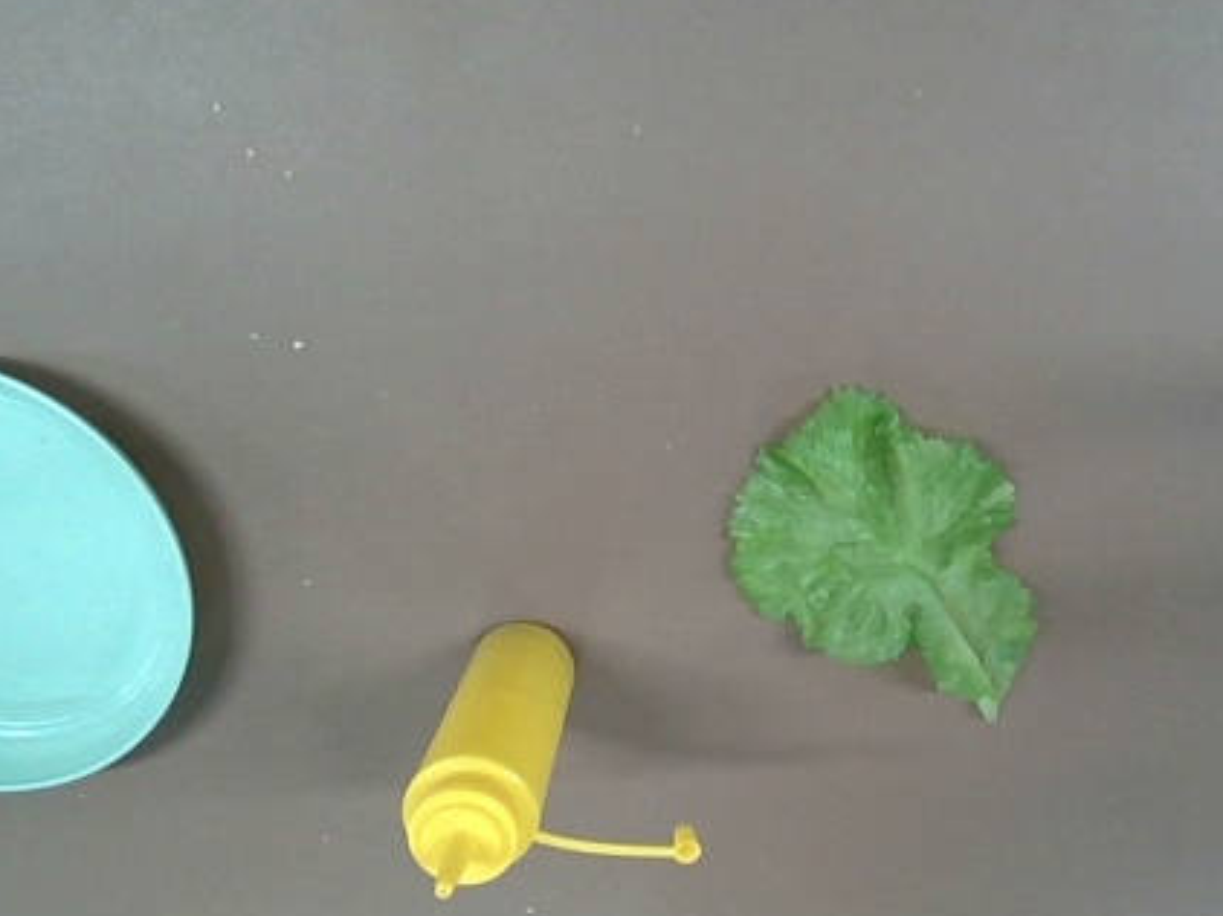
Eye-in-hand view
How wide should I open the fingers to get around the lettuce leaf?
roughly 14.8 centimeters
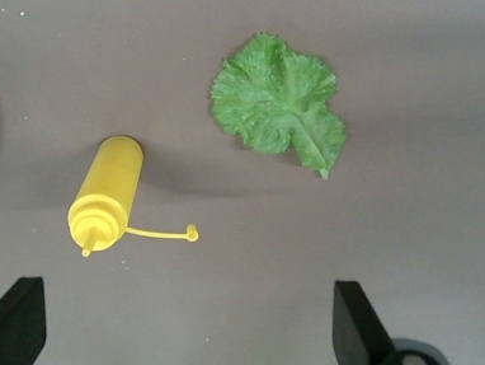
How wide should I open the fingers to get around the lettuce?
roughly 14.6 centimeters
